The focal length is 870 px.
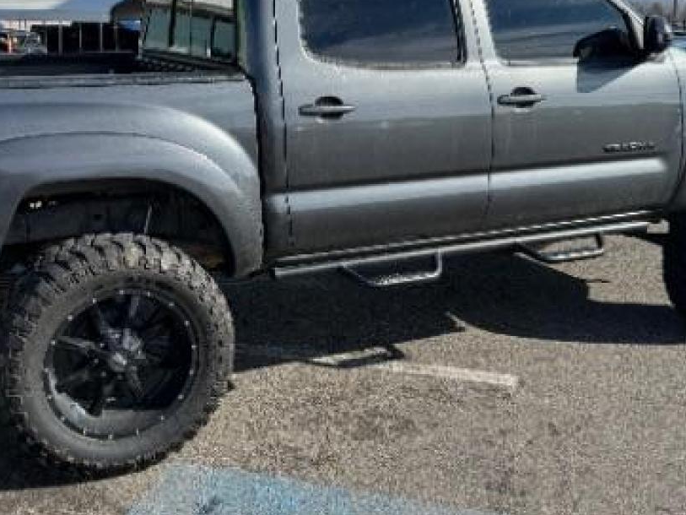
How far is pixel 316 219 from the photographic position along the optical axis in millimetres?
3570

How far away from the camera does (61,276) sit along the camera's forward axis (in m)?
3.05

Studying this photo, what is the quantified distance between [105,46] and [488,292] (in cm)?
1661

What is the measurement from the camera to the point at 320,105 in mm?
3443

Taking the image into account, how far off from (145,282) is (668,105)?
2677 millimetres

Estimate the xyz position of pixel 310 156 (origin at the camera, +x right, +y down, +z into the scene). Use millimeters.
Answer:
(-131, -402, 3463)

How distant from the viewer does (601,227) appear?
4.41 meters

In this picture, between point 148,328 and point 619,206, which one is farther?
point 619,206

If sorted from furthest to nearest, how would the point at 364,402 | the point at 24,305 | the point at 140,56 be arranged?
the point at 140,56 → the point at 364,402 → the point at 24,305

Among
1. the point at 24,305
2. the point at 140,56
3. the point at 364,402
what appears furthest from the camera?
the point at 140,56

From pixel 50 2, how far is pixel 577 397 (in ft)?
173

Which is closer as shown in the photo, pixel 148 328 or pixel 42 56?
pixel 148 328

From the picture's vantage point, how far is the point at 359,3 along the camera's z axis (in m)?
3.62

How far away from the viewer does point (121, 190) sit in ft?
10.7

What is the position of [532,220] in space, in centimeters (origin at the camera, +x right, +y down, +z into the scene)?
(87, -18, 416)

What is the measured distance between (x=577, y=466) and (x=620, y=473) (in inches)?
6.0

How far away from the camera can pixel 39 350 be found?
306cm

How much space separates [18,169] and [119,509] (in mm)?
1241

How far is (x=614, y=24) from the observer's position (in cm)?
425

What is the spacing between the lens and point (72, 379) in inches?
128

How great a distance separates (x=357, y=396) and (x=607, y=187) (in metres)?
1.54

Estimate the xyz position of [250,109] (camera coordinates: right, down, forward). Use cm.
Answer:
(-36, -57, 333)

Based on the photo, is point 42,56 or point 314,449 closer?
point 314,449
